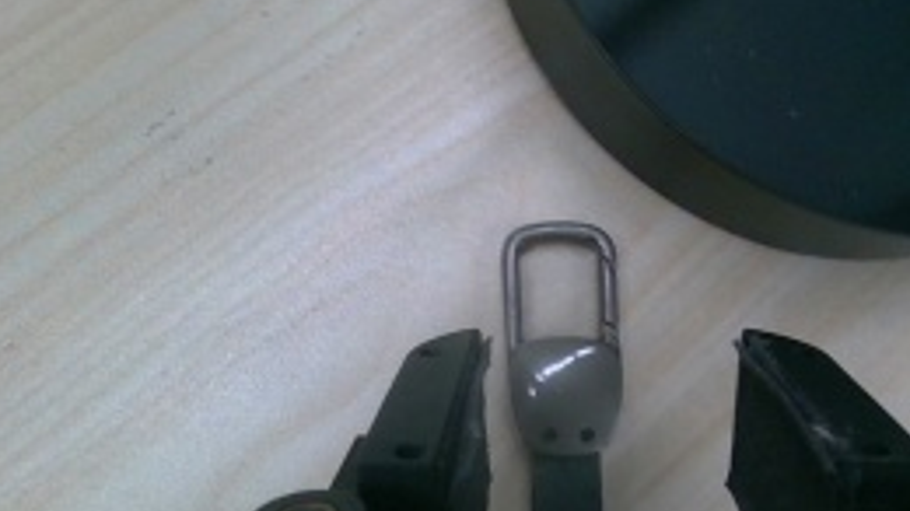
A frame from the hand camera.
Query: Quick check: width of the metal clip located at (561, 369), in centimetres?
Result: 2.0 centimeters
Query: Depth of the metal clip located at (561, 369) from the viewer, in centimetres?
Result: 13.4 centimeters
